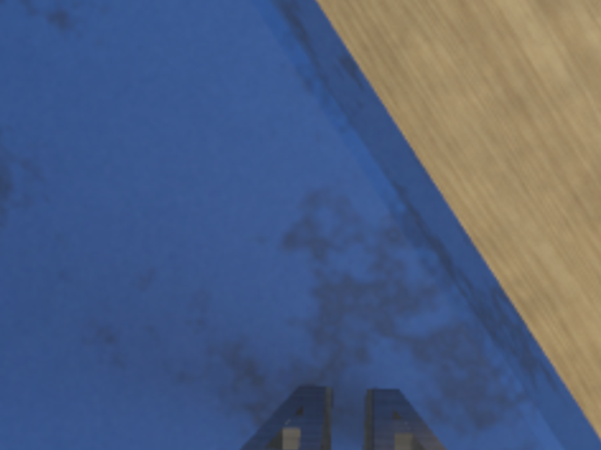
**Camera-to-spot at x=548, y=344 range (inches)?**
41 in

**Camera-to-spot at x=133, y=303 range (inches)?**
6 in

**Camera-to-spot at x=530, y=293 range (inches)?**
41 in

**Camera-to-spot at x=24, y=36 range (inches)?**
6 in

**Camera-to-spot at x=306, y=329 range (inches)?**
6 in

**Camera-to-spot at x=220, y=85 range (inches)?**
6 in

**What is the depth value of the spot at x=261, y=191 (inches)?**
6 in

